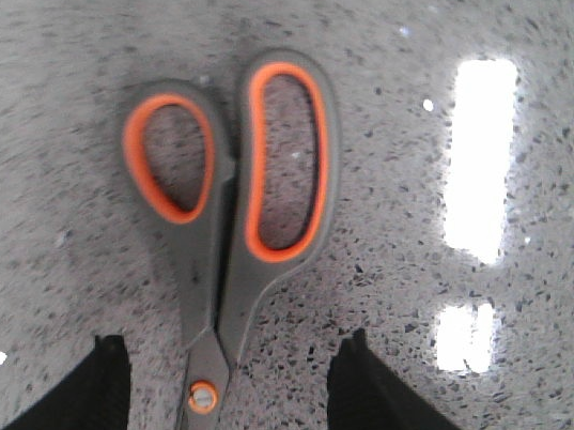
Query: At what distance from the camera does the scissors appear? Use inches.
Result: approx. 7.2 inches
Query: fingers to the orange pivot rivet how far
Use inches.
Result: approx. 3.1 inches
